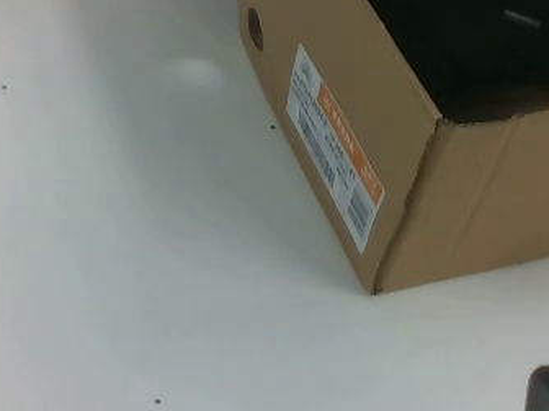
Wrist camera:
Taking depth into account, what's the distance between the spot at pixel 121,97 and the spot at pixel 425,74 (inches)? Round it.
7
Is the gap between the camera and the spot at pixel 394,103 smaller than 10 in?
No.
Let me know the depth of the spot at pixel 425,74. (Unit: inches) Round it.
23
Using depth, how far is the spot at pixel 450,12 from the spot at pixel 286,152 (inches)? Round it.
5
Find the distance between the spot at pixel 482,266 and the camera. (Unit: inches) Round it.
20
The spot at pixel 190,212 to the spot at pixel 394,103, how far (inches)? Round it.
5
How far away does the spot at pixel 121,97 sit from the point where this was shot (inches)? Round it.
23
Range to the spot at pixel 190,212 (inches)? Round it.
21
